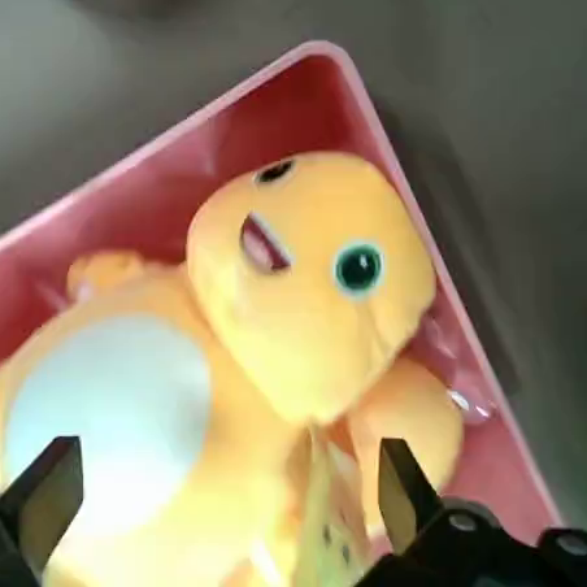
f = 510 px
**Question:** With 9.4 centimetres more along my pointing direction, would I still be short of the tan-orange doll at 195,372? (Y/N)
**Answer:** N

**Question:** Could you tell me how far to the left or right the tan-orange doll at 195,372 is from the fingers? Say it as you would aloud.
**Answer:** left by two centimetres

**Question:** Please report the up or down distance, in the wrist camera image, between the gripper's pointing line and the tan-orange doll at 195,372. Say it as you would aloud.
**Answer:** up by one centimetre

